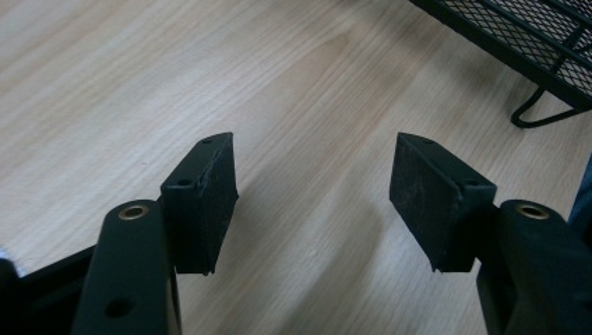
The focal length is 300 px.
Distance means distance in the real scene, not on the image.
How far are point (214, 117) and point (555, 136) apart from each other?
155mm

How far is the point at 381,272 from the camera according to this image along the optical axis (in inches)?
4.23

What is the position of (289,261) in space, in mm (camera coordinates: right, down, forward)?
(-2, 33, 106)

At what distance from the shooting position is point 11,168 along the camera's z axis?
0.108 metres

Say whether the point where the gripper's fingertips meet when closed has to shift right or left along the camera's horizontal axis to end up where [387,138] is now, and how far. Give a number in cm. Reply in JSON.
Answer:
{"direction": "right", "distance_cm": 3.4}

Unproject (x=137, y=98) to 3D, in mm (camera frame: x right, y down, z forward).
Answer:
(-65, -29, 124)

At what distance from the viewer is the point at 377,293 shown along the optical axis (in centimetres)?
10.5

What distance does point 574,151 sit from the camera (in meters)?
0.137

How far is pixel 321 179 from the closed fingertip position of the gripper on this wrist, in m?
0.015

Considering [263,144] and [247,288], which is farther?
[263,144]

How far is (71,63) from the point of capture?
5.04 inches

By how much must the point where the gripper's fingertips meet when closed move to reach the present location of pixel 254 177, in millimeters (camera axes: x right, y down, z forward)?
(-21, 9, 9)

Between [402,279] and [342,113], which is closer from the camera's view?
[402,279]

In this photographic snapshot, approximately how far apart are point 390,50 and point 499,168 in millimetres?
74

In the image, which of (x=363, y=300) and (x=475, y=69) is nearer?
(x=363, y=300)

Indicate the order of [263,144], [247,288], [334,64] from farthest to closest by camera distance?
[334,64]
[263,144]
[247,288]

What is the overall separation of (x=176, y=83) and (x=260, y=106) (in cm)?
3.7

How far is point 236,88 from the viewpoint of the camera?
0.430 feet

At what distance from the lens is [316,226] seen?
0.365 ft

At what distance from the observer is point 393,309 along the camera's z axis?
0.103 m

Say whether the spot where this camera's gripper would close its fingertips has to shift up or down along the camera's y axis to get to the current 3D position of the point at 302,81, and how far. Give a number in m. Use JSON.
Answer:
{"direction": "up", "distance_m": 0.034}

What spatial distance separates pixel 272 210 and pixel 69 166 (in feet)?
0.251

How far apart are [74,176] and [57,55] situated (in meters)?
0.060

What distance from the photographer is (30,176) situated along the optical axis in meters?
0.108

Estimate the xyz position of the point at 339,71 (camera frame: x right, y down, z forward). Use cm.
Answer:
(2.0, -4.5, 14.1)

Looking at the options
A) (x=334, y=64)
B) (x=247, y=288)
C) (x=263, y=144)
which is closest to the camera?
(x=247, y=288)

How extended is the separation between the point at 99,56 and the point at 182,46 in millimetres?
35
